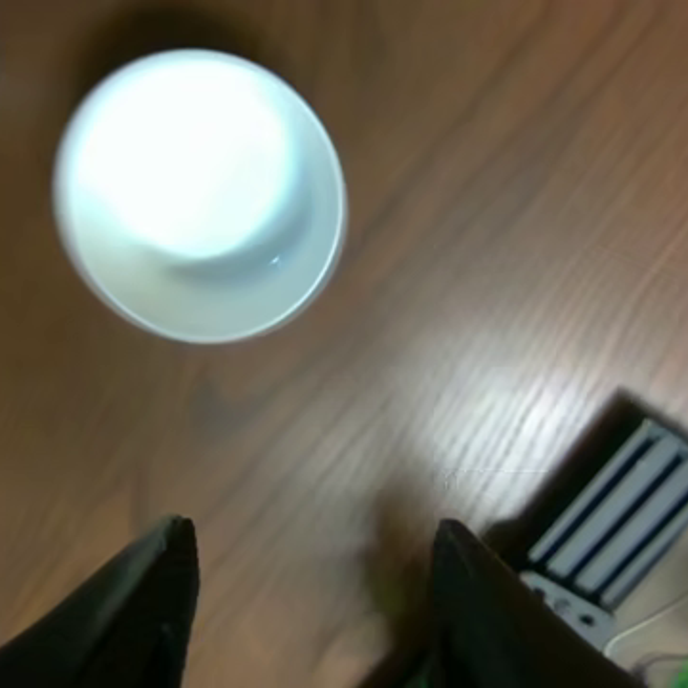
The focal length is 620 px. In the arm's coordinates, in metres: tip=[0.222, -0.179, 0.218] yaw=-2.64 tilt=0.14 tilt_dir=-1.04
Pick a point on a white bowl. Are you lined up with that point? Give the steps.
White bowl: pixel (199, 188)
Where the gripper would land: (310, 302)
Gap right in the picture ≈ -0.054 m
Gap up in the picture ≈ 0.045 m
Picture right, in the arm's axes = (cos(yaw), sin(yaw)) = (cos(-2.64), sin(-2.64)) = (-0.877, -0.481)
Picture up, in the arm's axes = (-sin(yaw), cos(yaw)) = (0.481, -0.877)
Move = gap right * picture right + gap up * picture up = -0.054 * (-0.877, -0.481) + 0.045 * (0.481, -0.877) = (0.069, -0.013) m
New position = tip + move = (0.222, -0.179) + (0.069, -0.013) = (0.291, -0.192) m
Distance to move = sqrt(0.069^2 + (-0.013)^2) = 0.070 m
Lined up (within 0.02 m)? 0.070 >= 0.02, so no
